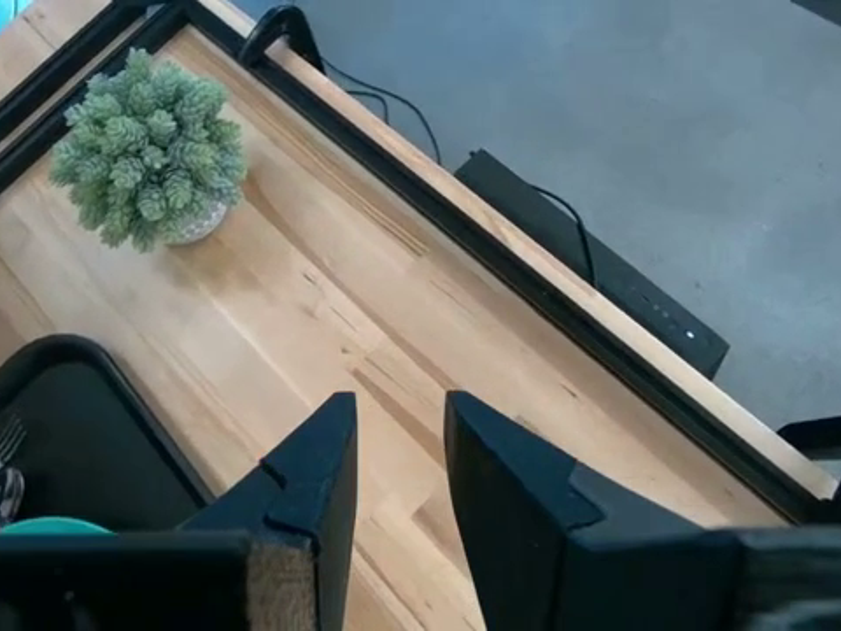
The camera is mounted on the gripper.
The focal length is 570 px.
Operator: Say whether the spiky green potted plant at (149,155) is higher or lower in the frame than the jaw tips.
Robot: higher
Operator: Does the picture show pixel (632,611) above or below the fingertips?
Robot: below
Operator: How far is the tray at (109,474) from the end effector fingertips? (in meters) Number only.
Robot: 0.442
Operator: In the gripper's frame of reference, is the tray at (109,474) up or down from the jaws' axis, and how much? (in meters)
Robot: down: 0.236
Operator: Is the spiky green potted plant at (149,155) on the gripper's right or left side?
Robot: left
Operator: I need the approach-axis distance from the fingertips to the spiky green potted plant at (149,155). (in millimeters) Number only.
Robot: 337
